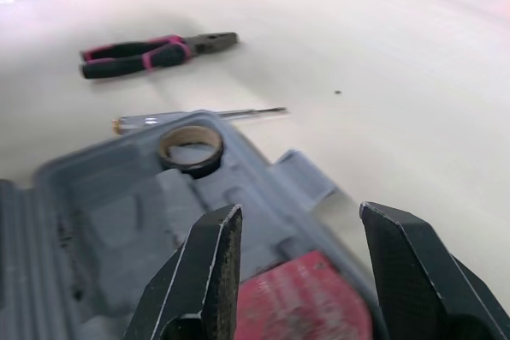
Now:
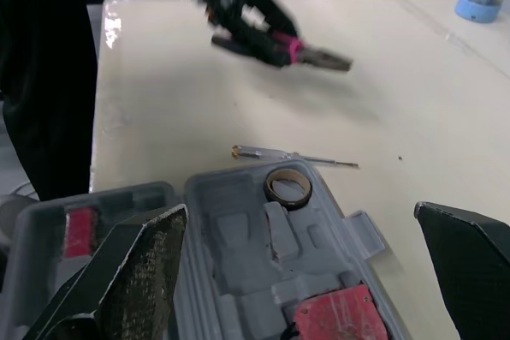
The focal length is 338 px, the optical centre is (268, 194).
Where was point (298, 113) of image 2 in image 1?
[202, 71]
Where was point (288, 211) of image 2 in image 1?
[195, 178]
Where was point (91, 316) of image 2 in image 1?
on the gripper
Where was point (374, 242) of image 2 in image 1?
[318, 186]
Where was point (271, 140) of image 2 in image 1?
[170, 106]
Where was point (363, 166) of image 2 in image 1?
[292, 109]
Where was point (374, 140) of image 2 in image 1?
[301, 78]
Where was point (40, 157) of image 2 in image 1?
out of view
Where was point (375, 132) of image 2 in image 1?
[301, 71]
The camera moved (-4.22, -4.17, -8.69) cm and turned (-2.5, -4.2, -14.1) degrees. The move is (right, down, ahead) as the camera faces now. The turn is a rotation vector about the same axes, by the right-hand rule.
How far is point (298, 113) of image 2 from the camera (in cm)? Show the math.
Same point in image 1: (202, 71)
Lens distortion: small
With the camera's turn undone = (202, 71) rotated by (2.5, 4.2, 14.1) degrees = (260, 46)
Parallax in y = 46 - 113 = -67 px
Pixels from centre = 46 - 194 = -148 px
Depth = (focal length * move down - pixels from centre * move ahead) / parallax = (338 * (-4.17) - (-148) * (-8.69)) / (-67) = (-1409.46 - 1286.12) / (-67) = -2695.58 / (-67) = 40.2 cm
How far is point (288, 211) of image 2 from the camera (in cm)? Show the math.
Same point in image 1: (195, 178)
Lens distortion: small
With the camera's turn undone = (195, 178) rotated by (2.5, 4.2, 14.1) degrees = (228, 149)
Parallax in y = 149 - 211 = -62 px
Pixels from centre = 149 - 194 = -45 px
Depth = (focal length * move down - pixels from centre * move ahead) / parallax = (338 * (-4.17) - (-45) * (-8.69)) / (-62) = (-1409.46 - 391.05) / (-62) = -1800.51 / (-62) = 29.0 cm
